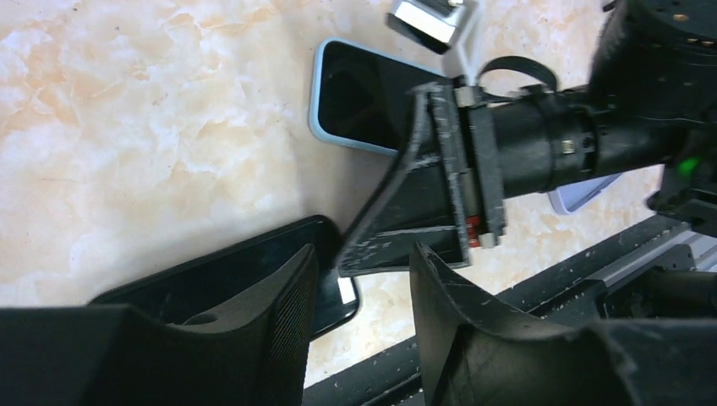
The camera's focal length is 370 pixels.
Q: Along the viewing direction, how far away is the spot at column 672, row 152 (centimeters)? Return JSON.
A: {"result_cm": 19.8}
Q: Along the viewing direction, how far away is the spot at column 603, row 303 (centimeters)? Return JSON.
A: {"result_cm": 38.2}
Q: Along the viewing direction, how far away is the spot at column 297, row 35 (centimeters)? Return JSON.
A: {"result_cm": 25.9}
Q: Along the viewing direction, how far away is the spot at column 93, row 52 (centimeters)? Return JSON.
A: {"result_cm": 20.3}
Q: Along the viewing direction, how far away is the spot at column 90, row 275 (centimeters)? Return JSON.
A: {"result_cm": 19.4}
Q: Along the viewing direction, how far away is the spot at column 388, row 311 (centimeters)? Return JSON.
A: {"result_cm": 27.4}
